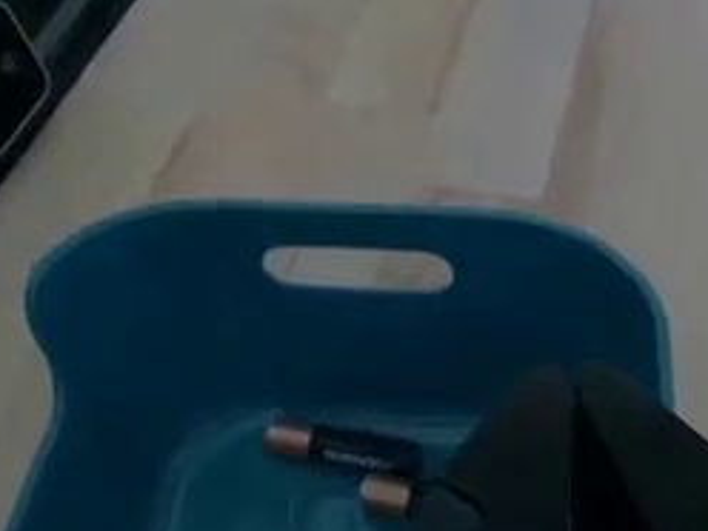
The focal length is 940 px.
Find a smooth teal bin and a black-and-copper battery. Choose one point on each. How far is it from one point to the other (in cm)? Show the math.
Smooth teal bin: at (195, 349), depth ≈ 24.6 cm
Black-and-copper battery: at (352, 449), depth ≈ 25.7 cm
Gap in the image plane ≈ 4.9 cm
Depth gap = 25.7 − 24.6 = 1.1 cm
Straight-line distance = √(gap in the image plane² + depth gap²) = √(4.9² + 1.1²) = 5.0 cm
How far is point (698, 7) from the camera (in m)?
0.387
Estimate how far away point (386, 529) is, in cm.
24.9
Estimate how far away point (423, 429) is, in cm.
26.2
